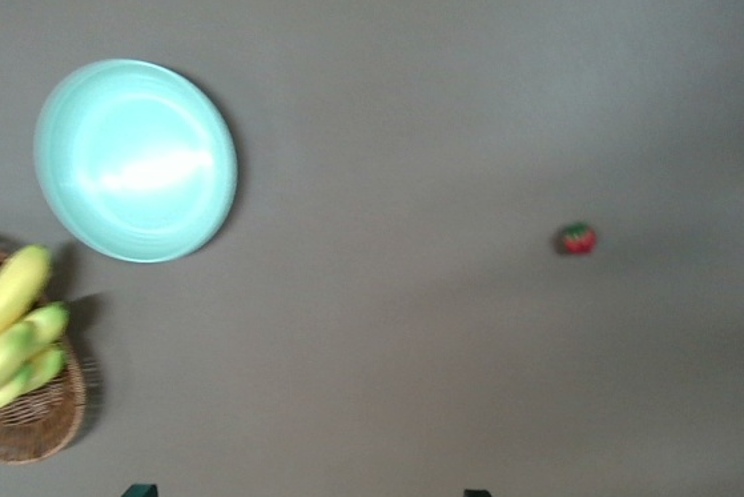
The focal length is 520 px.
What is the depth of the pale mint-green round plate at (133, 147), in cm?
51.2
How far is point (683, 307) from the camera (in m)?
0.582
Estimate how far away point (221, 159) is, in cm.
52.8
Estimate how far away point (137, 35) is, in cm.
51.1
